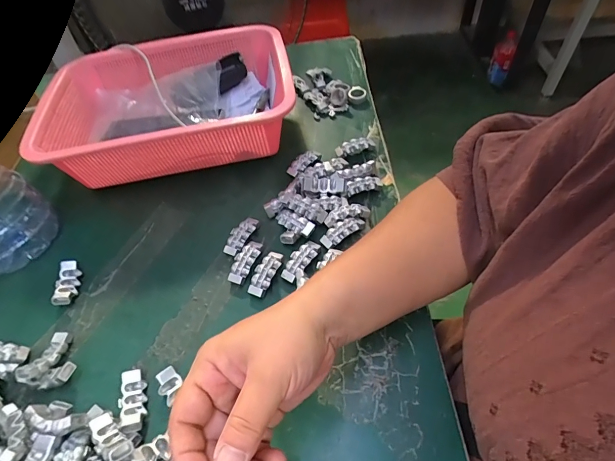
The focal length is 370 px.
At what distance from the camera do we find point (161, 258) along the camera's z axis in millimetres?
390

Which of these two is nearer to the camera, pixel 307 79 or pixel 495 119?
pixel 495 119

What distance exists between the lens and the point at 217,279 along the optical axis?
365 mm

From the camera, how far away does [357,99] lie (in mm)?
514

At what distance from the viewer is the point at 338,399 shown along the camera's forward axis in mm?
286

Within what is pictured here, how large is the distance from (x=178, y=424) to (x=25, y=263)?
316 mm

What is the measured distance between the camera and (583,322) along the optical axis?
0.177 m

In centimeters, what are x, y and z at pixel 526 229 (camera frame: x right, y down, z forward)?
(13.0, 0.0, 22.0)

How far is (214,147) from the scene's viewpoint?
16.78 inches

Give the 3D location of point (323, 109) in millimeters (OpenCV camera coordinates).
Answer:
(22, -166, 509)

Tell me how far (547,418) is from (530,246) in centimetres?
9.4

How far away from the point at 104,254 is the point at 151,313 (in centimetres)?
10.1

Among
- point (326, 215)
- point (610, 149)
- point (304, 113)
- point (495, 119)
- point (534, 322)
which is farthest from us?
point (304, 113)

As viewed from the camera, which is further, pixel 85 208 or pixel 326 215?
pixel 85 208

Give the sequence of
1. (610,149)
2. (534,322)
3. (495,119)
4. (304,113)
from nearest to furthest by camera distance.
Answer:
(610,149) → (534,322) → (495,119) → (304,113)

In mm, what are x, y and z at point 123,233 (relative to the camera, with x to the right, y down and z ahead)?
(-206, 4, 415)

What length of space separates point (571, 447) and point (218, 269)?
0.298m

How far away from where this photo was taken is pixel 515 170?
10.37 inches

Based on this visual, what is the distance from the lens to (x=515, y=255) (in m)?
0.232

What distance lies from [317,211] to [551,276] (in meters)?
0.222

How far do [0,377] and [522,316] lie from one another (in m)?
0.405

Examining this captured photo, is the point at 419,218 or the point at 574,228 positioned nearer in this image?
the point at 574,228

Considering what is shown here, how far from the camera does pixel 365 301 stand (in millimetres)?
264
